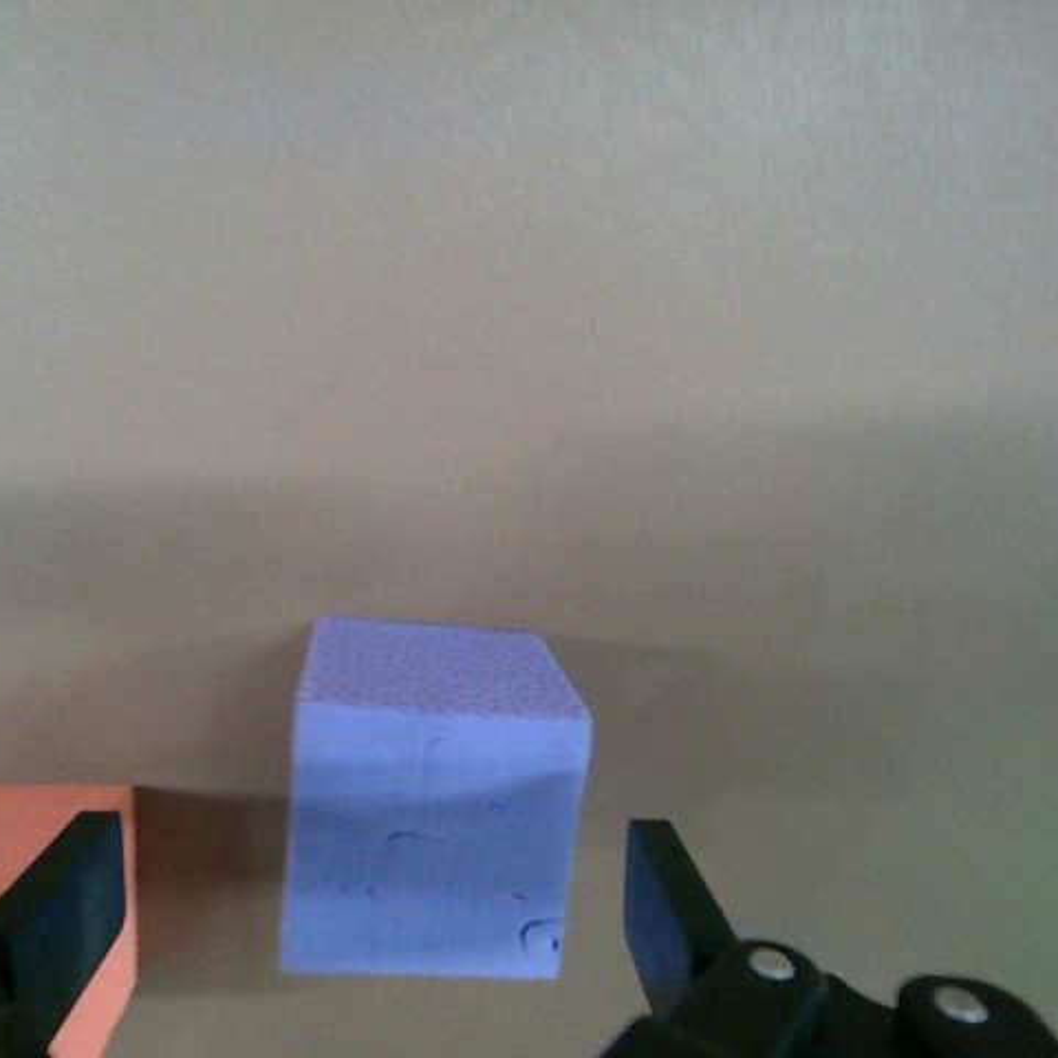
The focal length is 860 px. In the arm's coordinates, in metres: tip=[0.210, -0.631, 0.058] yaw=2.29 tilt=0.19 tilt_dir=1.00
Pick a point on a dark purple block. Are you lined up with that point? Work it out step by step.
Dark purple block: at (435, 801)
Where the gripper would land: (376, 840)
Gap right in the image ≈ 0.011 m
Gap up in the image ≈ 0.009 m
Image right, in the arm's axes = (cos(yaw), sin(yaw)) = (cos(2.29), sin(2.29)) = (-0.659, 0.752)
Image up, in the arm's axes = (-sin(yaw), cos(yaw)) = (-0.752, -0.659)
Move = gap right * image right + gap up * image up = 0.011 * (-0.659, 0.752) + 0.009 * (-0.752, -0.659) = (-0.014, 0.002) m
New position = tip + move = (0.210, -0.631) + (-0.014, 0.002) = (0.196, -0.629) m
Length of the move = sqrt((-0.014)^2 + 0.002^2) = 0.014 m
Lined up (within 0.02 m)? 0.014 < 0.02, so yes
